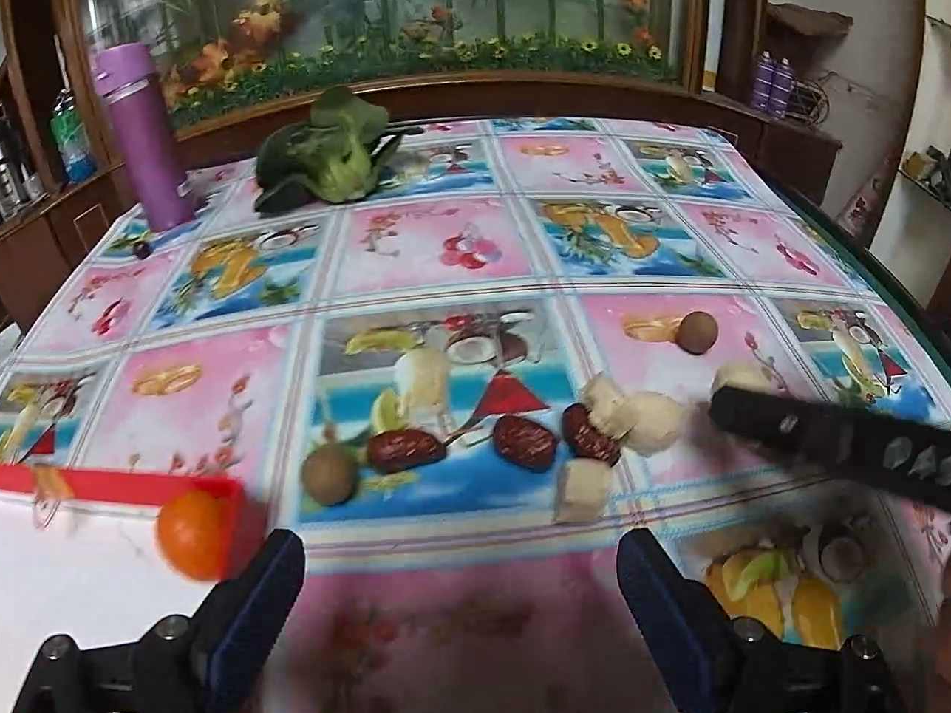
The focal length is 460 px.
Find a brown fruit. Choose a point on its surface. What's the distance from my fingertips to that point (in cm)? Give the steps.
Where the fingertips would meet: pixel (457, 533), depth ≈ 13.1 cm
Brown fruit: pixel (522, 443), depth ≈ 17.6 cm
Ahead = object depth - fingertip depth = 17.6 - 13.1 = 4.5 cm
Right of the fingertips ≈ 2.5 cm
Down from the fingertips ≈ -2.4 cm
Distance = sqrt(ahead^2 + right^2 + down^2) = sqrt(4.5^2 + 2.5^2 + (-2.4)^2) = 5.7 cm
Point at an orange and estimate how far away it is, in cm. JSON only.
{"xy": [190, 527], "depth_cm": 13.2}
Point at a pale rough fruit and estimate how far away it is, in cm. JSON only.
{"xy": [658, 426], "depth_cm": 17.3}
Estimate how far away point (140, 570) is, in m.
0.149
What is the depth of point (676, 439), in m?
0.176
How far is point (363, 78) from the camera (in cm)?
97.1
